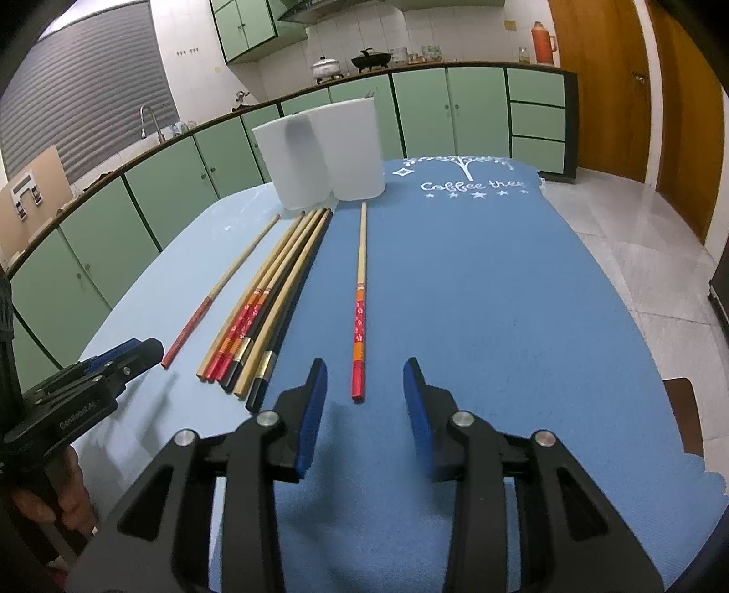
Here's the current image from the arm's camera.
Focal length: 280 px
**Question:** nearer the camera? the white containers at (351, 151) or the spot at pixel (187, 246)
**Answer:** The white containers at (351, 151)

**Question:** nearer the camera? the spot at pixel (327, 491) or the darker blue mat at (501, 297)
**Answer:** The spot at pixel (327, 491)

**Question:** nearer the camera? the spot at pixel (148, 202) or the spot at pixel (330, 425)
**Answer:** The spot at pixel (330, 425)

**Question:** nearer the camera? the spot at pixel (555, 128) or the spot at pixel (357, 510)
**Answer:** The spot at pixel (357, 510)

**Question:** Tell me how far it is between the spot at pixel (593, 205) and the white containers at (351, 151).
**Answer:** 1.650 metres

**Question:** What distance separates the spot at pixel (593, 205) from the camera?
**Answer:** 1.158 metres

**Question:** The spot at pixel (555, 128) from the darker blue mat at (501, 297), distance?
**Answer:** 1.804 metres

**Question:** In the actual world, the spot at pixel (327, 491) is how far from the spot at pixel (187, 246)?
**Answer:** 0.407 metres

